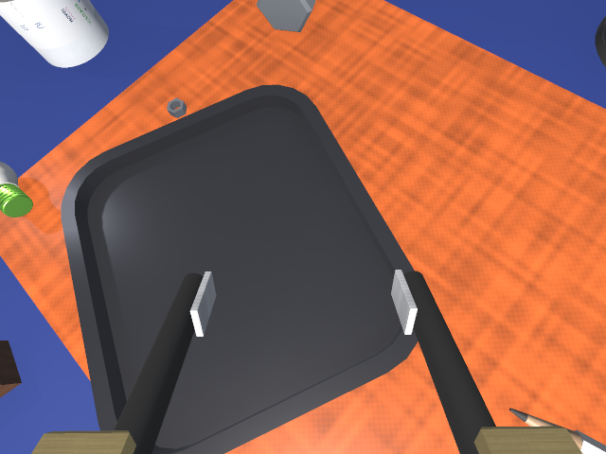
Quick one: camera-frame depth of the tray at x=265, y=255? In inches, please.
The depth is 6.3 in.
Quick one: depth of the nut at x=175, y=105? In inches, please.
The depth is 7.9 in.
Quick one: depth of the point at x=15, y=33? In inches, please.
The depth is 9.6 in.
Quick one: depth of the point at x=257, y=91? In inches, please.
The depth is 7.3 in.
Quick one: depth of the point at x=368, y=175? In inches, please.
The depth is 6.8 in.
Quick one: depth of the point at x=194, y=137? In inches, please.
The depth is 7.5 in.
